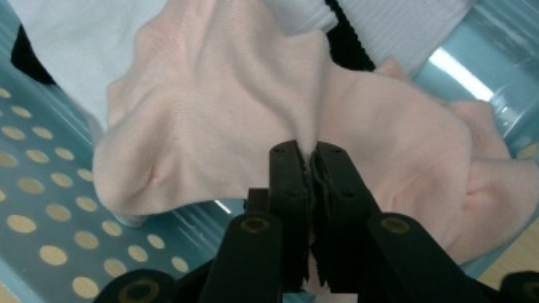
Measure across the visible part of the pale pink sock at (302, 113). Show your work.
Physical size ≈ 15.7 cm
Edges: (110, 86), (503, 142)
Size in the image = √((503 - 110)² + (142 - 86)²) = 397 px
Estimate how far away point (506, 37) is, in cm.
15.5
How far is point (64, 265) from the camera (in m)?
0.112
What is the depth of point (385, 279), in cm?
6.1
